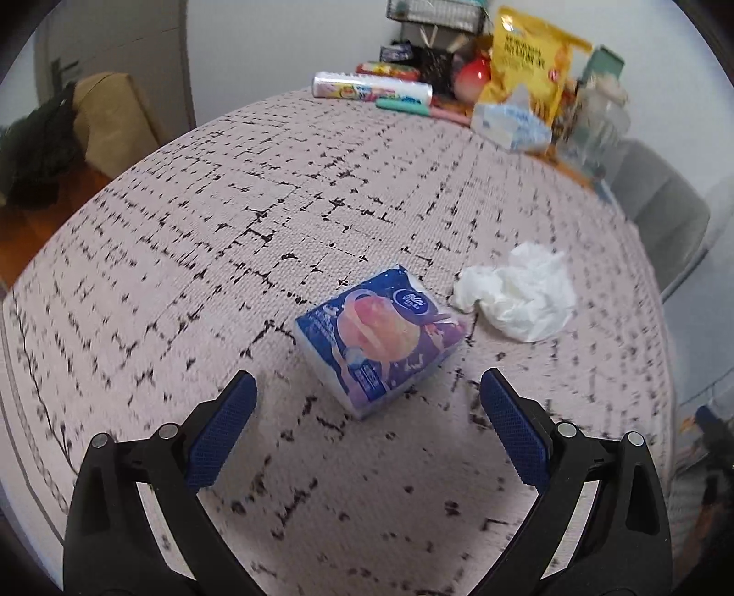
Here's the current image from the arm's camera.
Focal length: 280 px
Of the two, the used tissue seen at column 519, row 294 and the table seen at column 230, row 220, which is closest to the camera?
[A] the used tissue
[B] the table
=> A
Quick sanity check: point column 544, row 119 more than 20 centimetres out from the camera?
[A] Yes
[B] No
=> A
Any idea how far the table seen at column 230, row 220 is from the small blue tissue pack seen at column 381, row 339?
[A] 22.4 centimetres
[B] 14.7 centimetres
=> B
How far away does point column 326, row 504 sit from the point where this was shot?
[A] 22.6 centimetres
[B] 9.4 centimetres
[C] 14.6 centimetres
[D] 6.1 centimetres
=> B
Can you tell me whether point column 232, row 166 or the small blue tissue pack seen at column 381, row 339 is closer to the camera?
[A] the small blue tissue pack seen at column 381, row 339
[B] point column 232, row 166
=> A
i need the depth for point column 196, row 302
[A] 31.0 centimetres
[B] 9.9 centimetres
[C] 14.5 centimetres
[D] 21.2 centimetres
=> C
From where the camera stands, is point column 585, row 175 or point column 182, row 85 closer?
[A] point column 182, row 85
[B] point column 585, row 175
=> B
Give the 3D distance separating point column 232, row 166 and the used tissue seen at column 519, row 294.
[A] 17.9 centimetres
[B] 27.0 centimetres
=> B
